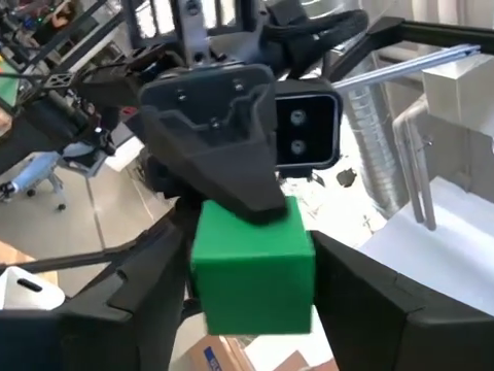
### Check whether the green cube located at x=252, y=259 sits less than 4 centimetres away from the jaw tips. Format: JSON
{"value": true}

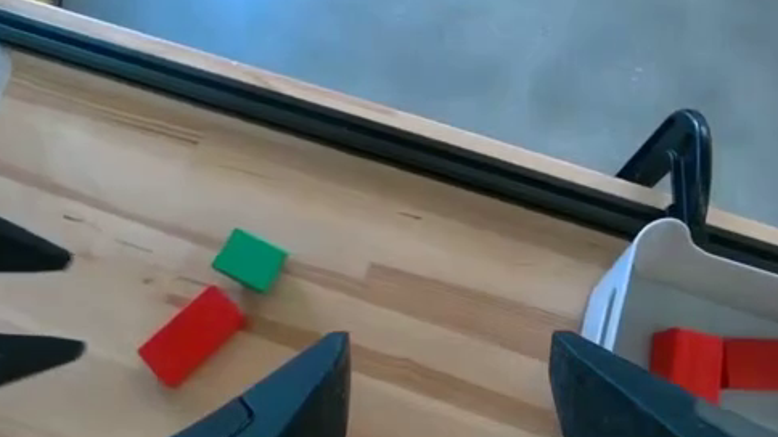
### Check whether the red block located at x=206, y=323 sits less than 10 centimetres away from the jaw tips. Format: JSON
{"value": false}

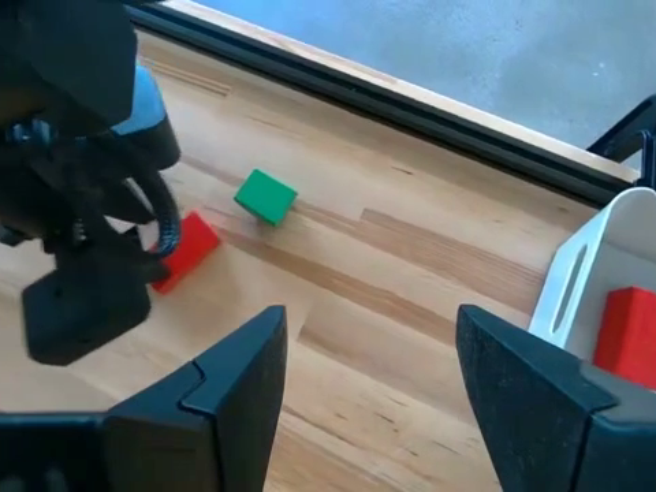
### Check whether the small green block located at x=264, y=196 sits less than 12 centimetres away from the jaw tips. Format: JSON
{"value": false}

